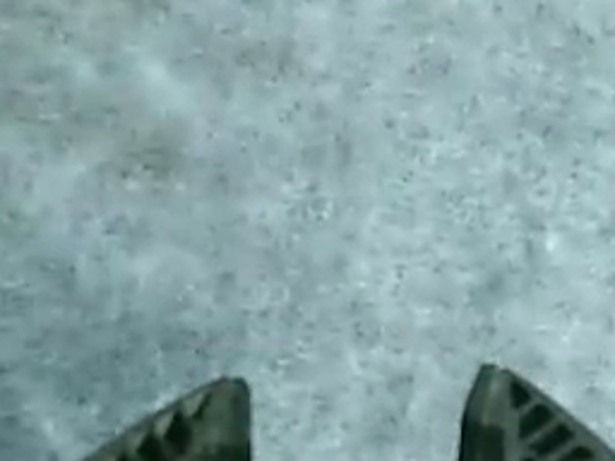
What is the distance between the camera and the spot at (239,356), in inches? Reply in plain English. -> Looking through the camera, the spot at (239,356) is about 6.3 inches away.
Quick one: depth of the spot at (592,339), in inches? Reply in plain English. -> In this image, the depth of the spot at (592,339) is roughly 6.7 inches.
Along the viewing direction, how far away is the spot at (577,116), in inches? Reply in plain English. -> The camera's distance to the spot at (577,116) comes out to 7.1 inches.
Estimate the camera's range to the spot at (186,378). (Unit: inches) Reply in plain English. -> The distance from the camera to the spot at (186,378) is 6.2 inches.
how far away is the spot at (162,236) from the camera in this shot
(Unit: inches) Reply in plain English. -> The camera is separated from the spot at (162,236) by 6.4 inches.
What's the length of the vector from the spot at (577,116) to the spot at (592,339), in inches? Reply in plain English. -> Measured in 3D, the distance from the spot at (577,116) to the spot at (592,339) is 1.5 inches.
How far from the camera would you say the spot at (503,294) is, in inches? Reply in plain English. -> In camera coordinates, the spot at (503,294) has a depth of 6.7 inches.
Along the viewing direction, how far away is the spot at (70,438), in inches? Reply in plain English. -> The image puts the spot at (70,438) at a depth of 6.0 inches.
